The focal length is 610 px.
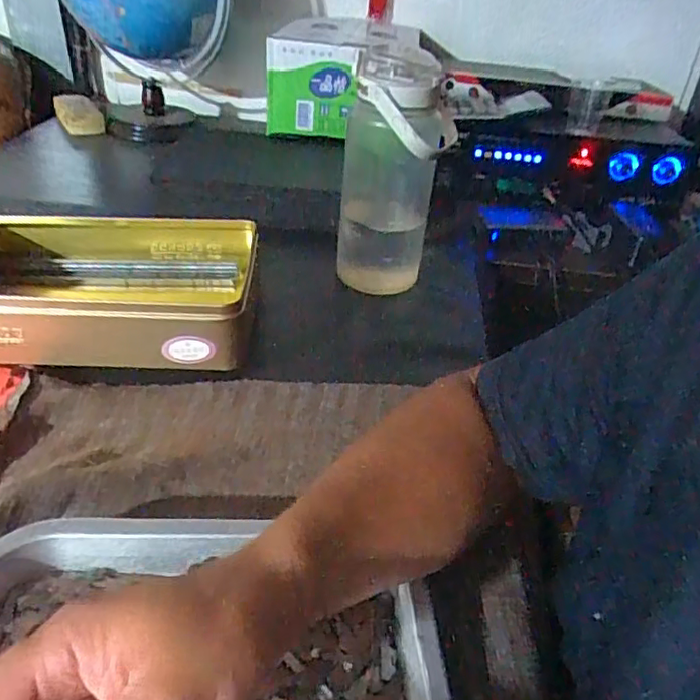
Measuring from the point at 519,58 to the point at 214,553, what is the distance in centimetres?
128.7

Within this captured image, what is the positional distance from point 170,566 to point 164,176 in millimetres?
835

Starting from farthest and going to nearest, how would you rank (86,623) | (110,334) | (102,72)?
(102,72), (110,334), (86,623)

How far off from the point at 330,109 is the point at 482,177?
0.984ft

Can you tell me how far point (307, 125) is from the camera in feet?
3.606

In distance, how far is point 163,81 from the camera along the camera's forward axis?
1.372 meters

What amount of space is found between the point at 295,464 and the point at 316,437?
37 millimetres

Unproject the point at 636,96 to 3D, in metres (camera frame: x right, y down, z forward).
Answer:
(0.531, -0.471, 1.132)

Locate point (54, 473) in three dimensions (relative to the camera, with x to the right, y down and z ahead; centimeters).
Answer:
(-20.4, 8.6, 42.4)

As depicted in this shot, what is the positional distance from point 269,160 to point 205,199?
0.155 metres

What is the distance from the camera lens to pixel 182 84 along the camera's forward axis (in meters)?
1.393

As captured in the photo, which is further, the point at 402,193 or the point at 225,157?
the point at 225,157

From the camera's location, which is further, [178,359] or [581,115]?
[581,115]

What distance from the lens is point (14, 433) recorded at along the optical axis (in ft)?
1.549

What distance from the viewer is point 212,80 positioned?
4.606 feet

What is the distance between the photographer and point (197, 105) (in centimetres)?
149.4

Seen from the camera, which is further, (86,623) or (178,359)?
(178,359)

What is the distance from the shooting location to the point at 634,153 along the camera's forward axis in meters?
0.991

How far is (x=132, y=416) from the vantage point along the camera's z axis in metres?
0.512

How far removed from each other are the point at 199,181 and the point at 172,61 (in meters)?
0.405

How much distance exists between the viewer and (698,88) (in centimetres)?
119.8

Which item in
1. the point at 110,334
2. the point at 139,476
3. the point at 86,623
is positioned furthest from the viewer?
the point at 110,334

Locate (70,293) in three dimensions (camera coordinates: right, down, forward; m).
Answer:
(-0.293, -0.059, 0.646)
